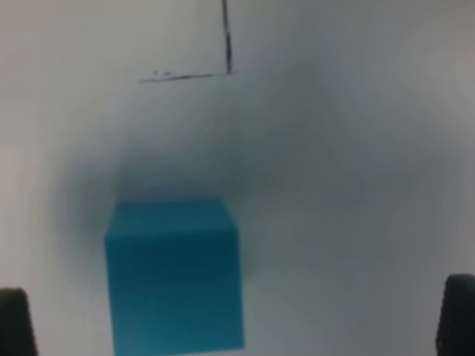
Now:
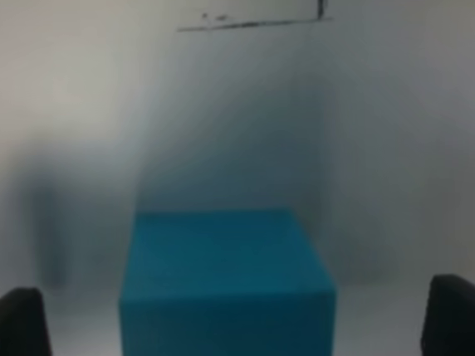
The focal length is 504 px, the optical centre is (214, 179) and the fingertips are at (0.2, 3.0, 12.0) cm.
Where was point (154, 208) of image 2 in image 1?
[129, 203]
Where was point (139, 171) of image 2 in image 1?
[117, 176]
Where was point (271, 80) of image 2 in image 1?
[202, 113]
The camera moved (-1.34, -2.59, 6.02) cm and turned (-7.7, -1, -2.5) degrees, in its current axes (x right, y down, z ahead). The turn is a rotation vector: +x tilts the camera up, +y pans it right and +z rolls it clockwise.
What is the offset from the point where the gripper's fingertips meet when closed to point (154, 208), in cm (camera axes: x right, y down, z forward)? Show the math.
In image 1: (129, 203)
Lens distortion: small
With the camera's turn undone = (129, 203) rotated by (7.7, 1, 2.5) degrees = (138, 132)
Disparity in y = 132 − 208 = -76 px
Pixels from centre = 132 − 179 = -47 px
Depth = (focal length × move down − pixels from centre × move ahead) / disparity = (504 × (-2.59) − (-47) × 6.02) / (-76) = (-1305.36 − (-282.94)) / (-76) = -1022.42 / (-76) = 13.5 cm
Right of the camera = (x − centre x) × depth / focal length = (154 − 214) × 13.5 / 504 = -1.6 cm
Down from the camera = (y − centre y) × depth / focal length = (208 − 179) × 13.5 / 504 = 0.8 cm
From the fingertips = (right, down, depth) − fingertips = (-1.6, 0.8, 13.5) − (0.2, 3.0, 12.0) = (-1.8, -2.2, 1.5) cm
Between the fingers? no
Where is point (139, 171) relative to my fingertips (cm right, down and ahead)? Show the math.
In image 1: (117, 176)
Lens distortion: small
With the camera's turn undone = (117, 176) rotated by (7.7, 1, 2.5) degrees = (127, 104)
Disparity in y = 104 − 171 = -67 px
Pixels from centre = 104 − 179 = -75 px
Depth = (focal length × move down − pixels from centre × move ahead) / disparity = (504 × (-2.59) − (-75) × 6.02) / (-67) = (-1305.36 − (-451.5)) / (-67) = -853.86 / (-67) = 12.7 cm
Right of the camera = (x − centre x) × depth / focal length = (139 − 214) × 12.7 / 504 = -1.9 cm
Down from the camera = (y − centre y) × depth / focal length = (171 − 179) × 12.7 / 504 = -0.2 cm
From the fingertips = (right, down, depth) − fingertips = (-1.9, -0.2, 12.7) − (0.2, 3.0, 12.0) = (-2.1, -3.2, 0.7) cm
Between the fingers? no
